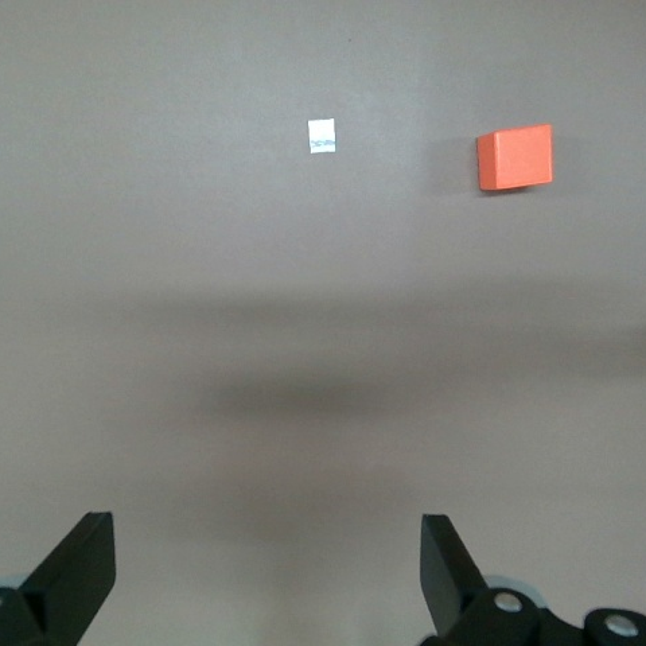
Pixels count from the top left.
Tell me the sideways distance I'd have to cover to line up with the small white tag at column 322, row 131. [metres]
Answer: 0.029m right
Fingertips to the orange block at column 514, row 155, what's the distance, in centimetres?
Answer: 40.4cm
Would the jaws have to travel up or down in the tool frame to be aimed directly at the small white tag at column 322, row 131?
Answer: up
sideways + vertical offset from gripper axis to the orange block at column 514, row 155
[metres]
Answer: 0.194m right; 0.186m up
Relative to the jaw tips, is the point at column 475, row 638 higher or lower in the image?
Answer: lower
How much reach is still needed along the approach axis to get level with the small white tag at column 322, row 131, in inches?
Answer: 13.4in
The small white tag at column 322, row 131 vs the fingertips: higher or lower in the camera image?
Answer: higher
